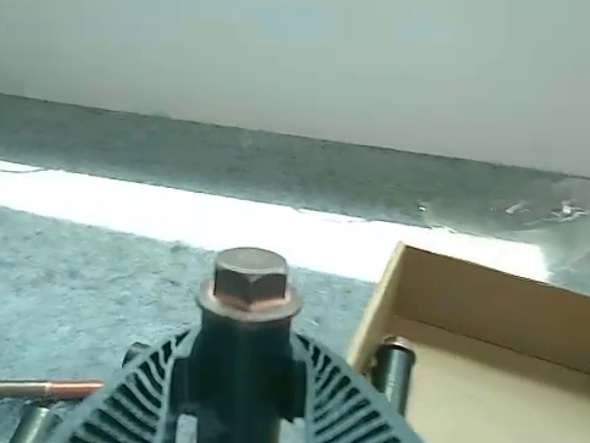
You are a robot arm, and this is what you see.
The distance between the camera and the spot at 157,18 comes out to 45 cm.
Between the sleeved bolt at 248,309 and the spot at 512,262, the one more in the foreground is the sleeved bolt at 248,309.
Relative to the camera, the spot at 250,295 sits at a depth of 11 cm.
